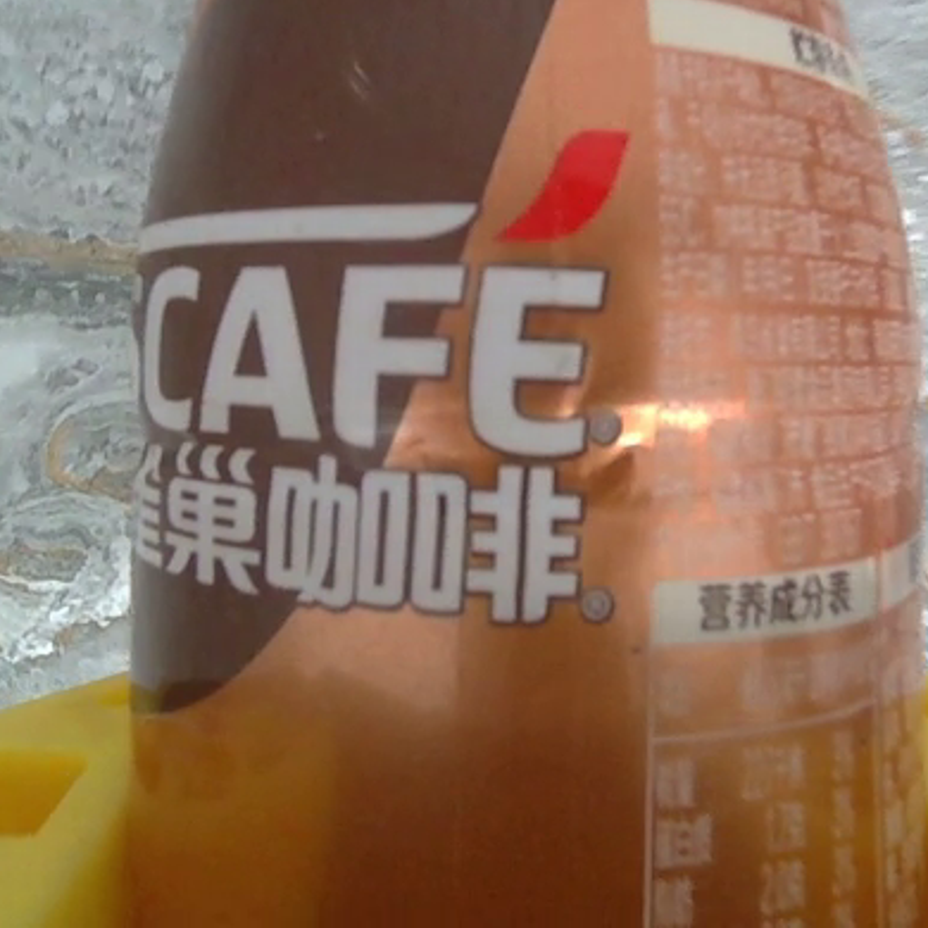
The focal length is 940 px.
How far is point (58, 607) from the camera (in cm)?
14.3
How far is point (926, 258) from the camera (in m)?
0.16
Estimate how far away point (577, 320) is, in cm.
5.4
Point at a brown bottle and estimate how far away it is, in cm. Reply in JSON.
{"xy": [508, 381], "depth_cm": 5.4}
